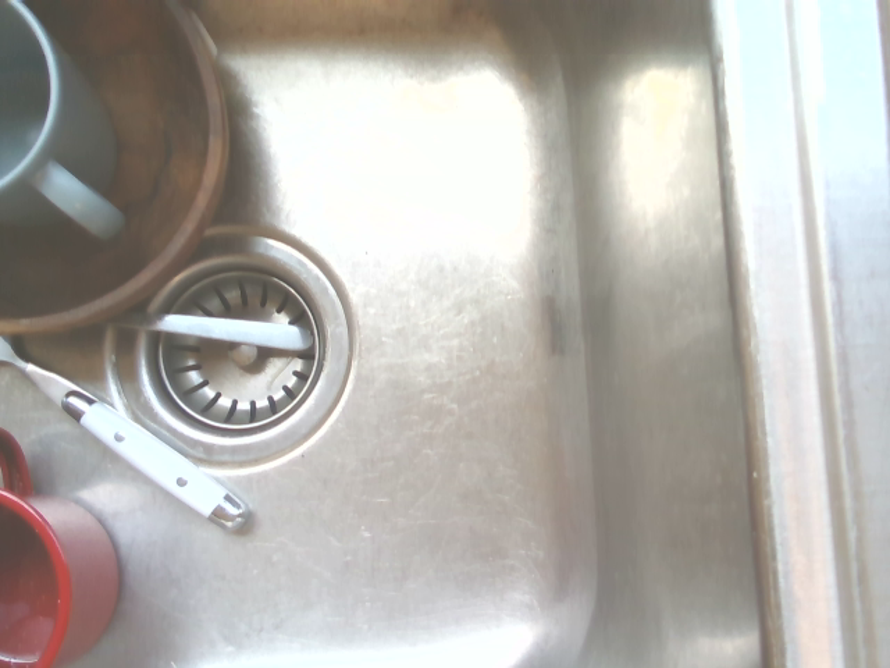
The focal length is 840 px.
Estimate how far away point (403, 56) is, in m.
0.40
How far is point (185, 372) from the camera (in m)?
0.39
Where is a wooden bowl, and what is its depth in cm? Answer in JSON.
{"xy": [141, 52], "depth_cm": 38.7}
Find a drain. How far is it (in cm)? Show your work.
Pixel: (230, 386)
Edges: (230, 273), (248, 428)
Span in the image = √((248 − 230)² + (428 − 273)²) = 156 px
Physical span ≈ 7.2 cm
Depth = focal length × physical span / span in the image = 840 × 7.2 / 156 = 38.8 cm
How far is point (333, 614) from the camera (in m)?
0.38
